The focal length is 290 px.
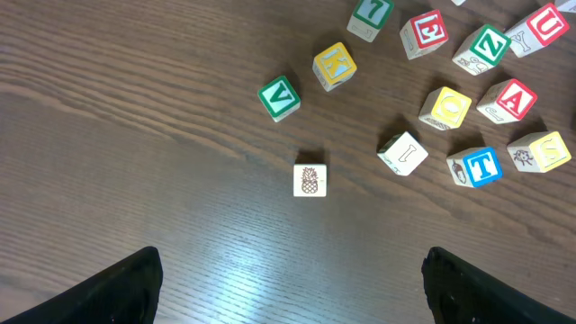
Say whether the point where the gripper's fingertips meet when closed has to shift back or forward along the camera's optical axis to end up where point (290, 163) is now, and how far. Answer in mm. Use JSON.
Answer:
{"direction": "forward", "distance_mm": 206}

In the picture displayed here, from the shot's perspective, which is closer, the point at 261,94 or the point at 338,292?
the point at 261,94

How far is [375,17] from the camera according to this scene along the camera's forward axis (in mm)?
267

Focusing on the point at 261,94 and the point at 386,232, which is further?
the point at 386,232

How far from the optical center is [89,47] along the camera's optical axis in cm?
30.4

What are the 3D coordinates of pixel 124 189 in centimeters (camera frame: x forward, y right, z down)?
(30.5, -17.4, 2.8)

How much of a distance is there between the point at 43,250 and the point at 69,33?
23.1 centimetres

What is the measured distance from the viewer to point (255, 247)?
0.303 metres

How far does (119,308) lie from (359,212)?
25.2 cm

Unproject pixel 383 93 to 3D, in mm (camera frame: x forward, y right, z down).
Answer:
(299, 96, -71)

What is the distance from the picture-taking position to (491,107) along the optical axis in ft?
0.907

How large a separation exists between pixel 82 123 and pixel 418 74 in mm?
353

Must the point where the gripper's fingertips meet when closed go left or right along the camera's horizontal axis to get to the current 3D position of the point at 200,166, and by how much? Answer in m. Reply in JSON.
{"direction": "left", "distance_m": 0.092}

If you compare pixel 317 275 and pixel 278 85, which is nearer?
pixel 278 85

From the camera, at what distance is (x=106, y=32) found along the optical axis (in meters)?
0.304

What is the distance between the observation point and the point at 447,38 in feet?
0.876

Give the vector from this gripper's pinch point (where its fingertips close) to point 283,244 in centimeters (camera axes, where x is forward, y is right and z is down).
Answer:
(20.8, -0.6, 5.1)

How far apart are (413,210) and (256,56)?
226 mm

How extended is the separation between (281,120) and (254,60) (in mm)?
67

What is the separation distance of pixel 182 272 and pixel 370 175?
0.723 feet

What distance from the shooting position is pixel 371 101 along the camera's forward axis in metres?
0.299

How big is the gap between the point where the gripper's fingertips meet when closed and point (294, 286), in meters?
0.229

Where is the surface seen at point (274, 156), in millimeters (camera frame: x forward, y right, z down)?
(302, -16, -6)

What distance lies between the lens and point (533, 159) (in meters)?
0.270

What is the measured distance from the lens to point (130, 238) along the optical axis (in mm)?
305
